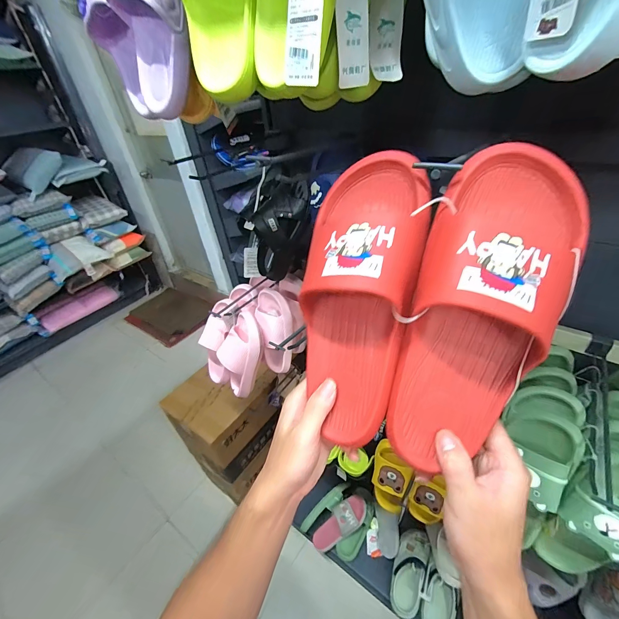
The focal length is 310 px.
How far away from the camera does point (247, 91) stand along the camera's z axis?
346 mm

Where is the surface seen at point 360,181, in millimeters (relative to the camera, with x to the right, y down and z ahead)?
(51, -127, 303)

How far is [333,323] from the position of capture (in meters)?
0.307

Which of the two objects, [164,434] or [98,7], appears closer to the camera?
[98,7]

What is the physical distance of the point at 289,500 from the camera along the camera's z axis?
0.307 metres

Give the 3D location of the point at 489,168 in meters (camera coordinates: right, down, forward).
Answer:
(0.145, -0.114, 0.247)

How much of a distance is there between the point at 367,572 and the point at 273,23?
1.628 meters

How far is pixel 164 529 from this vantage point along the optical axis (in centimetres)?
157.1

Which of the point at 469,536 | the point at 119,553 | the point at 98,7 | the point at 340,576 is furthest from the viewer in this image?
the point at 119,553

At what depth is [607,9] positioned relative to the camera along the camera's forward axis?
0.608 ft

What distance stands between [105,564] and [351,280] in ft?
7.066

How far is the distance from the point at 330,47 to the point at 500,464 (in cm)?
43.4

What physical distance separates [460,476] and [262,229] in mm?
606

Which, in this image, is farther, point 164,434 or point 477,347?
point 164,434

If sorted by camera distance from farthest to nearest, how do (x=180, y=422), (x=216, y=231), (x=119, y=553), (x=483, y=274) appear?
(x=216, y=231), (x=119, y=553), (x=180, y=422), (x=483, y=274)

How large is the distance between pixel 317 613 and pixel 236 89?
73.40 inches

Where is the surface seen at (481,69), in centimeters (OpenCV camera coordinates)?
(14.5, -20.3, 25.9)

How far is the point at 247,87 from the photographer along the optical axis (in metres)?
0.342

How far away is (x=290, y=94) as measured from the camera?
0.315m

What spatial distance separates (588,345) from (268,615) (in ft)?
5.407

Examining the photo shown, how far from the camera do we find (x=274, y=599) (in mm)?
1375

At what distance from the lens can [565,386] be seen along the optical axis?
1.883ft

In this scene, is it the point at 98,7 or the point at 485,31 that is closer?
the point at 485,31
